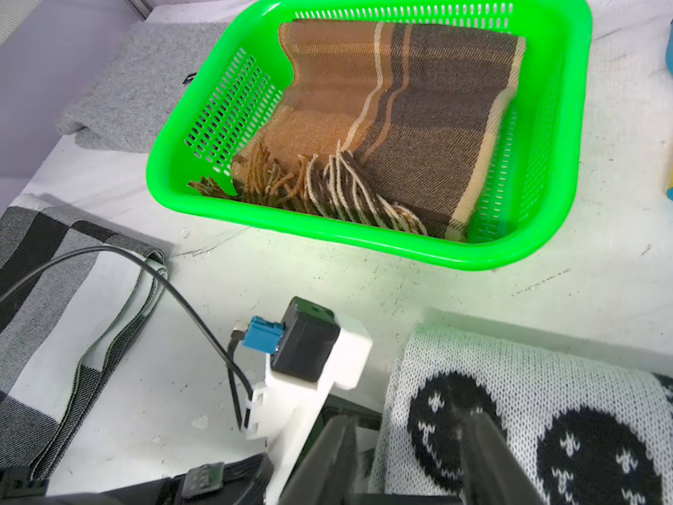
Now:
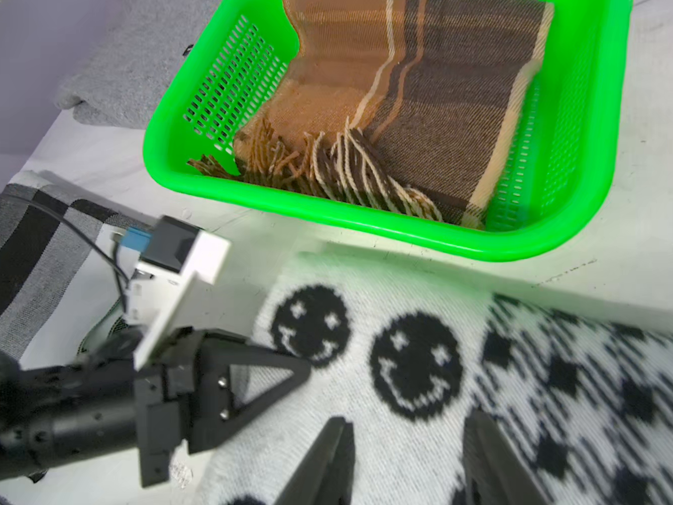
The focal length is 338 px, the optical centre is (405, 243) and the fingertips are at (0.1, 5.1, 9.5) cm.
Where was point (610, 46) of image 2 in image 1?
[573, 77]
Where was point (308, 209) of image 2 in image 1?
[302, 226]
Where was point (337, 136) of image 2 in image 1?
[329, 158]
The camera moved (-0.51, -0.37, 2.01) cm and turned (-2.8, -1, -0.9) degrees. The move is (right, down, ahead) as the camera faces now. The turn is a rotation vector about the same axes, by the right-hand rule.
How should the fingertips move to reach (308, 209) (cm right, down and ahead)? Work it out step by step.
In image 1: (302, 226)
Lens distortion: small
With the camera's turn undone = (302, 226) rotated by (2.8, 1, 0.9) degrees = (308, 208)
Parallax in y = 208 - 209 = -1 px, too small to triangulate
Estimated depth ~ 22.4 cm
Right of the camera ~ -6.4 cm
Down from the camera ~ -2.1 cm
From the fingertips = (right, down, depth) - fingertips = (-6.4, -2.1, 22.4) - (0.1, 5.1, 9.5) = (-6.5, -7.2, 12.9) cm
Between the fingers? no
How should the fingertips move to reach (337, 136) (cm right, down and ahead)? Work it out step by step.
In image 1: (329, 158)
Lens distortion: small
With the camera's turn undone = (329, 158) rotated by (2.8, 1, 0.9) degrees = (336, 139)
Parallax in y = 139 - 136 = 3 px, too small to triangulate
Estimated depth ~ 30.8 cm
Right of the camera ~ -6.2 cm
Down from the camera ~ -9.1 cm
From the fingertips = (right, down, depth) - fingertips = (-6.2, -9.1, 30.8) - (0.1, 5.1, 9.5) = (-6.3, -14.2, 21.3) cm
Between the fingers? no
